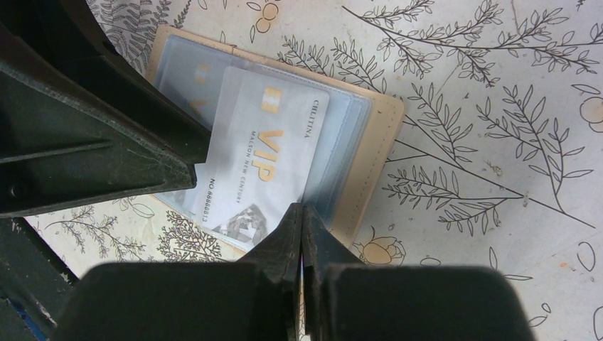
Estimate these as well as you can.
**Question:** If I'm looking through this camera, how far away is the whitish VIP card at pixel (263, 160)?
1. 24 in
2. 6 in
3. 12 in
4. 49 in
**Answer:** 2. 6 in

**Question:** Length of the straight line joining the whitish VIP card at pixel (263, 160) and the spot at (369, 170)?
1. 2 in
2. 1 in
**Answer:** 1. 2 in

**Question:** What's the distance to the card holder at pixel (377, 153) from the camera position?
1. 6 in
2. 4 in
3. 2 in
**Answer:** 1. 6 in

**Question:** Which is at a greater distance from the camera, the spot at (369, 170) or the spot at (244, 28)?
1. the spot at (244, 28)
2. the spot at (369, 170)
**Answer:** 1. the spot at (244, 28)

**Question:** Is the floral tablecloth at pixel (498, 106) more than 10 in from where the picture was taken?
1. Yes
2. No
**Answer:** 2. No

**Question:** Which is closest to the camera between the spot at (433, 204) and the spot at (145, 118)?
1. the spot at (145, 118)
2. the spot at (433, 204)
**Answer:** 2. the spot at (433, 204)

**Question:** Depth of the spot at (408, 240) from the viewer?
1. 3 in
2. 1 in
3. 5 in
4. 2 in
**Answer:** 3. 5 in

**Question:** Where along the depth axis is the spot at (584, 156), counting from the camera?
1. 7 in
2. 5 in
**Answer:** 2. 5 in

